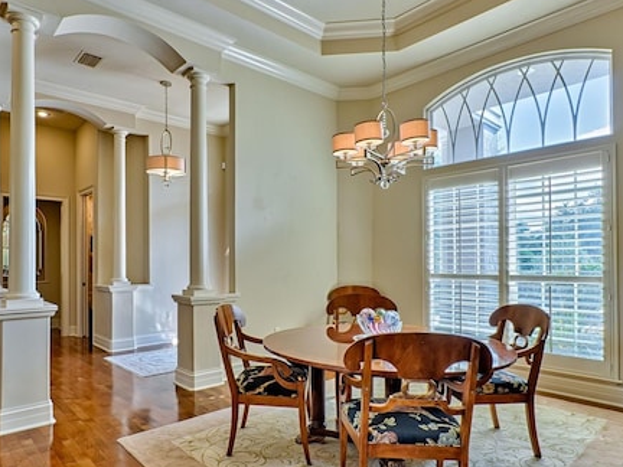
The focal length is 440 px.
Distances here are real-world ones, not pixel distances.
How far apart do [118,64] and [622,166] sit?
15.9 ft

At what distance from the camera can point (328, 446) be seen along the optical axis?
2.74 metres

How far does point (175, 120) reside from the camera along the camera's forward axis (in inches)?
253

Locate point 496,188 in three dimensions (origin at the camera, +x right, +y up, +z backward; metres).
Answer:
(1.79, 0.43, -4.55)

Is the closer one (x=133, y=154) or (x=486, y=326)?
(x=486, y=326)

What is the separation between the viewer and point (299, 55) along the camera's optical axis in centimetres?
478

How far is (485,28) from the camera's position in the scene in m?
4.40

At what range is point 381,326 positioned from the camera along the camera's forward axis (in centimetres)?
277

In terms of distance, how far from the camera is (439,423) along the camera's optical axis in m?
2.05

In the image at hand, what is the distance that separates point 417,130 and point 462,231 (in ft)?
7.22

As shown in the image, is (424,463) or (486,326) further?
(486,326)

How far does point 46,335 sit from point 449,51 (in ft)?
15.2

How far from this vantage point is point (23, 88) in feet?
10.1

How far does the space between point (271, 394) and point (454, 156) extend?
3.46m

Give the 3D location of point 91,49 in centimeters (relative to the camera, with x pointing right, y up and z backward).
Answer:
(-223, 185, -430)

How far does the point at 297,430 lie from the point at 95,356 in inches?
133

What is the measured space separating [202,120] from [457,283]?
3125mm

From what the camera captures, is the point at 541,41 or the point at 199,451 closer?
the point at 199,451

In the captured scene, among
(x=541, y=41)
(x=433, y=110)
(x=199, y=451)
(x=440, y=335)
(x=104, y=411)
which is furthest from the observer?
(x=433, y=110)

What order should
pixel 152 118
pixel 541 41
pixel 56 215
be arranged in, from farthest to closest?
1. pixel 56 215
2. pixel 152 118
3. pixel 541 41

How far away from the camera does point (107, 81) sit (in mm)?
5087

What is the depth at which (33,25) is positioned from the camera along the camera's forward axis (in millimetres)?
3134

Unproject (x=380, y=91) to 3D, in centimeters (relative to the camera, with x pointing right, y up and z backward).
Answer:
(81, 173, -560)
